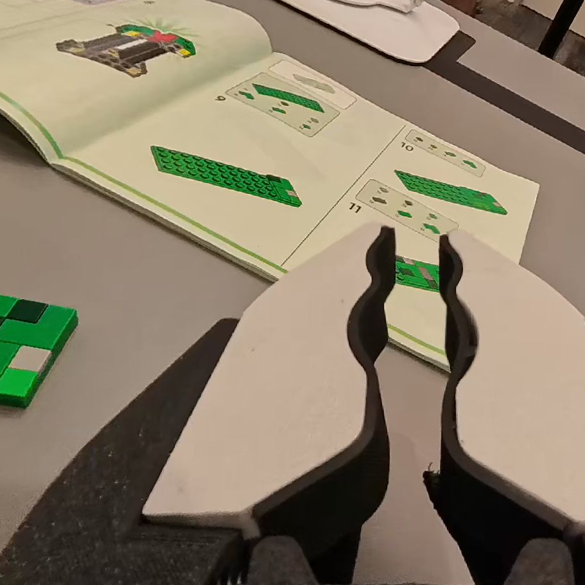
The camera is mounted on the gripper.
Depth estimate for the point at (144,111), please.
That's 10.7 in.
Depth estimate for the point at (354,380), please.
That's 3.2 in.
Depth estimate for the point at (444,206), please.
That's 10.8 in.
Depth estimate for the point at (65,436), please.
That's 6.6 in.
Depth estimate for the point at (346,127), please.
That's 12.1 in.
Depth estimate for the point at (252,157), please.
That's 10.5 in.
